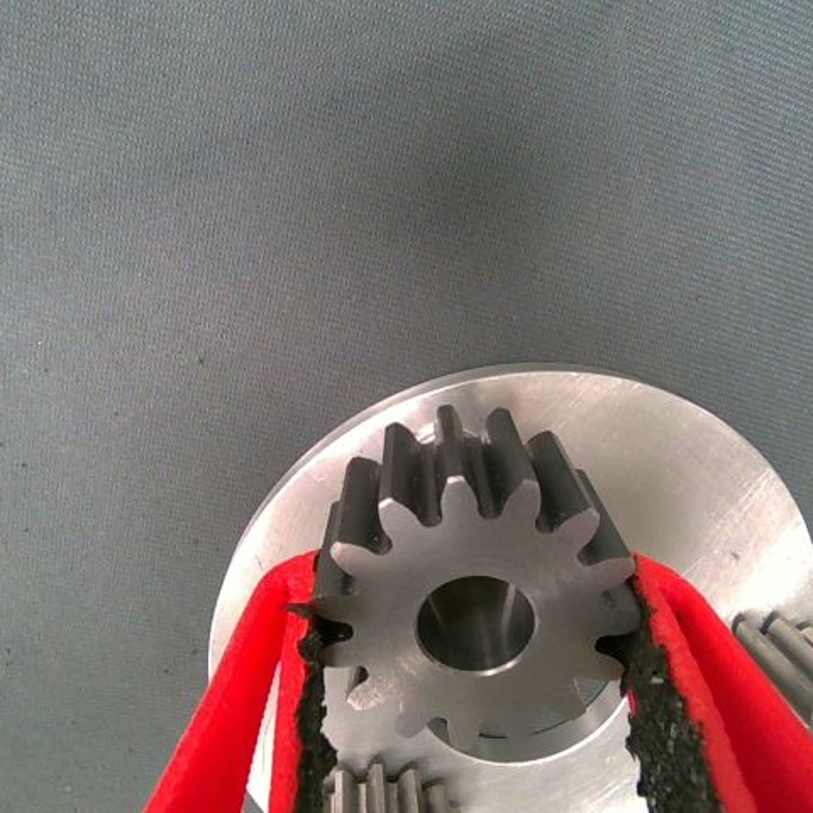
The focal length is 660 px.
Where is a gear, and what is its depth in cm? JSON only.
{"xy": [478, 566], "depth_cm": 8.0}
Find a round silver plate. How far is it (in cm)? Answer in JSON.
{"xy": [691, 495], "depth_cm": 13.9}
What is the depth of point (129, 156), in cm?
11.8
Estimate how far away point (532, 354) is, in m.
0.135
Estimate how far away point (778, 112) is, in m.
0.126
